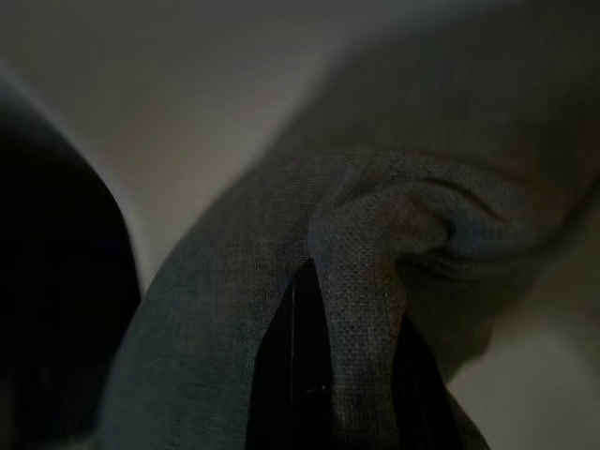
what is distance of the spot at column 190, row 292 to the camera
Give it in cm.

13.3 centimetres

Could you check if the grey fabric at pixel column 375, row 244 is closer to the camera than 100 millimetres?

yes

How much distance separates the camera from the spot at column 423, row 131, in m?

0.133 metres

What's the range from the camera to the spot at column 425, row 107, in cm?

14.4 centimetres

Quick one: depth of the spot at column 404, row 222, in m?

0.089 metres

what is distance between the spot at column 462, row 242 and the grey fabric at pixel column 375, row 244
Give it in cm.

3.8 centimetres

